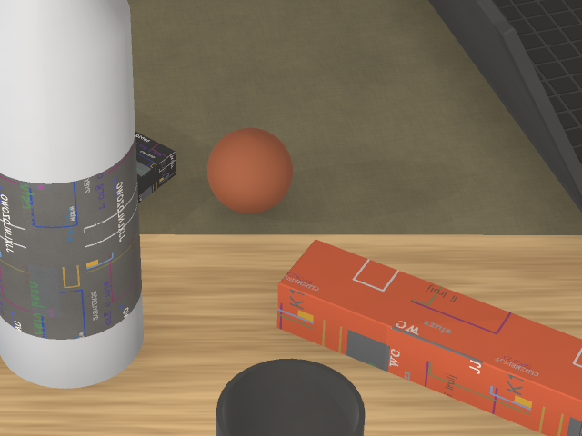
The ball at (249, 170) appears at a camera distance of 111.8 centimeters.
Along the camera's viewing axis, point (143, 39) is 130.6 centimeters out.
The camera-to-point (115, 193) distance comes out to 95.7 centimeters.
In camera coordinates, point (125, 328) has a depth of 102.6 centimeters.
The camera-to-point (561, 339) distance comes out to 101.9 centimeters.
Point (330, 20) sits 133.1 centimeters from the camera.
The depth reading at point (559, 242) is 114.1 centimeters.
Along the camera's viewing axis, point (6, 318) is 101.2 centimeters out.
